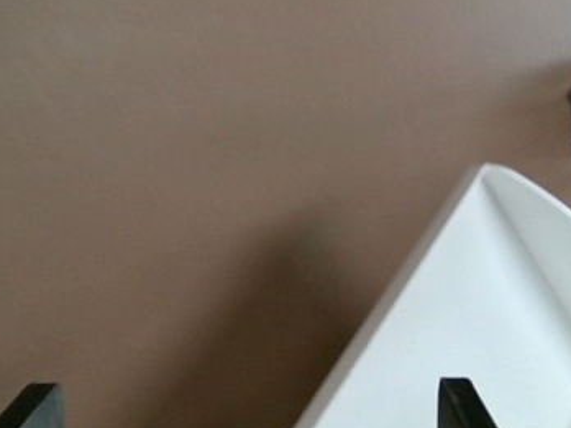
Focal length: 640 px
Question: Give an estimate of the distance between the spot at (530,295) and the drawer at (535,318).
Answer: 16 mm

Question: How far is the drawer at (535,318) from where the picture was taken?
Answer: 396 mm

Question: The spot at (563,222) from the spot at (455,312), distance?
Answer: 83 mm

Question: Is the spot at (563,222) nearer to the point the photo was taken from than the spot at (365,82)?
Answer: yes

